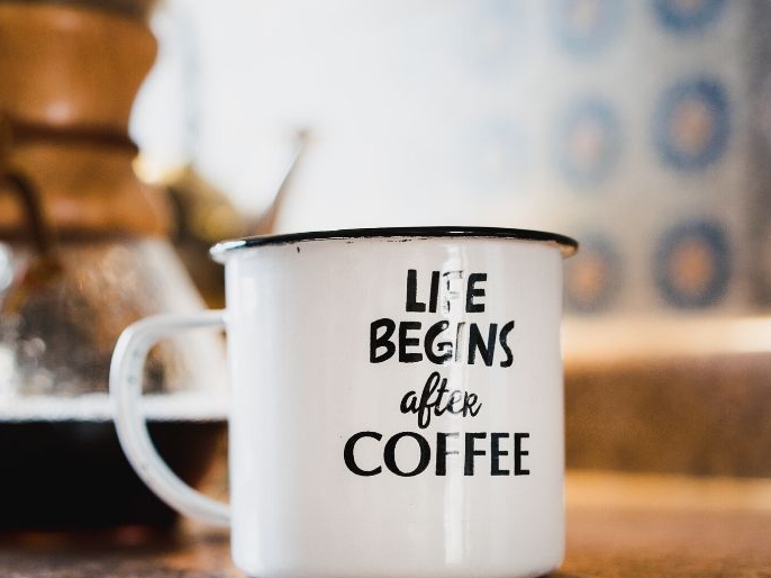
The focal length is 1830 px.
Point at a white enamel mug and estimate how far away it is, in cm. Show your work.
Position in the image: (379, 407)
Opposite edges: (116, 415), (561, 398)
Size in the image = sqrt((561 - 116)^2 + (415 - 398)^2) = 445 px
Actual size: about 10.4 cm
Depth = focal length * actual size / size in the image = 1830 * 10.4 / 445 = 42.8 cm
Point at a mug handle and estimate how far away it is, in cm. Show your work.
Position in the image: (135, 414)
Opposite edges: (143, 318), (178, 511)
Size in the image = sqrt((178 - 143)^2 + (511 - 318)^2) = 196 px
Actual size: about 5.1 cm
Depth = focal length * actual size / size in the image = 1830 * 5.1 / 196 = 47.6 cm
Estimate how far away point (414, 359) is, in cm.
42.4
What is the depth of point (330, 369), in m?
0.428
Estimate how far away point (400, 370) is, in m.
0.424
